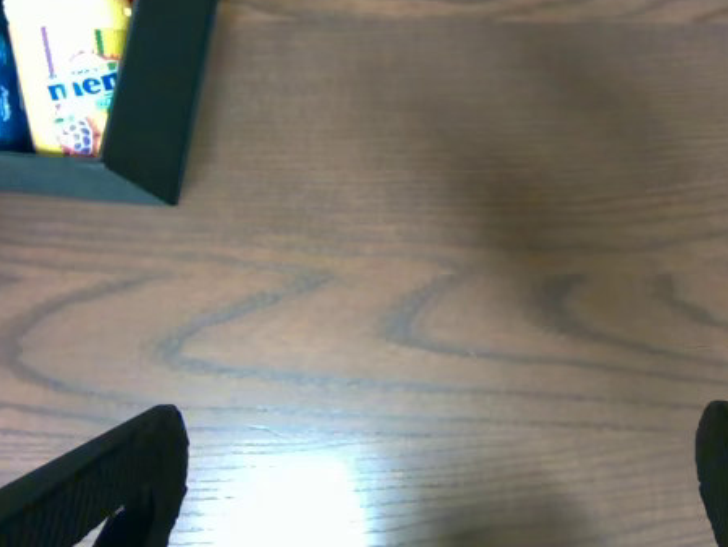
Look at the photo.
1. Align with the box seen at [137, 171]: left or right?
left
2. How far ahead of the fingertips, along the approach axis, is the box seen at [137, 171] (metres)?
0.205
